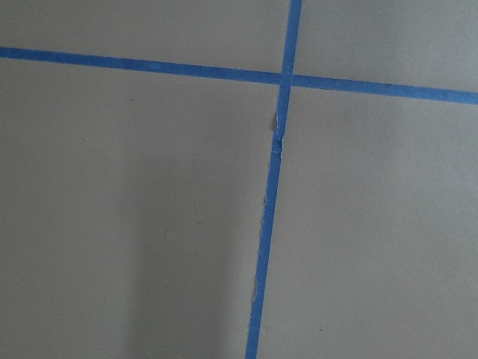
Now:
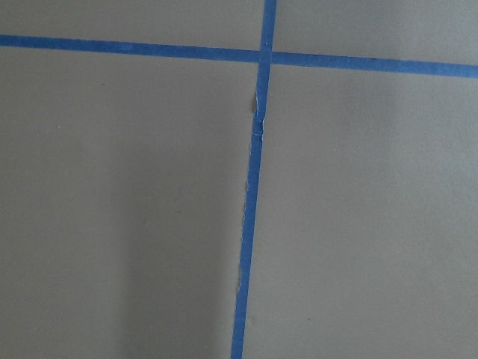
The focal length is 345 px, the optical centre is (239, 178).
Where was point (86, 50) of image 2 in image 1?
[116, 67]
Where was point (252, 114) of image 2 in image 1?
[272, 132]
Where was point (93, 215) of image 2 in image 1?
[117, 224]
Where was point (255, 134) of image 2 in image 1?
[274, 151]
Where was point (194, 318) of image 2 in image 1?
[210, 326]
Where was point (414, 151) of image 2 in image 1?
[425, 172]
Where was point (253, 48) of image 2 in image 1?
[275, 71]
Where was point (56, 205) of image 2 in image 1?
[81, 213]
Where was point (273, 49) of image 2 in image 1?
[294, 72]
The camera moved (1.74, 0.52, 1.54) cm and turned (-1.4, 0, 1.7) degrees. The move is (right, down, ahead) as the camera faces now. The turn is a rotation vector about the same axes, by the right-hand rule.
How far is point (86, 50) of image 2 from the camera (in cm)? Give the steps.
In image 1: (116, 67)
Lens distortion: small
Corrected for the turn = (116, 67) rotated by (1.4, 0, -1.7) degrees = (112, 61)
Disparity in x = 112 - 86 = 26 px
Pixels from centre = 112 - 239 = -127 px
Depth = (focal length × move right - pixels from centre × move ahead) / disparity = (345 × 1.74 - (-127) × 1.54) / 26 = (600.3 - (-195.58)) / 26 = 795.88 / 26 = 30.6 cm
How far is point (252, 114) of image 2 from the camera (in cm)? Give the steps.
In image 1: (272, 132)
Lens distortion: small
Corrected for the turn = (272, 132) rotated by (1.4, 0, -1.7) degrees = (271, 122)
Disparity in x = 271 - 252 = 19 px
Pixels from centre = 271 - 239 = 32 px
Depth = (focal length × move right - pixels from centre × move ahead) / disparity = (345 × 1.74 - 32 × 1.54) / 19 = (600.3 - 49.28) / 19 = 551.02 / 19 = 29.0 cm
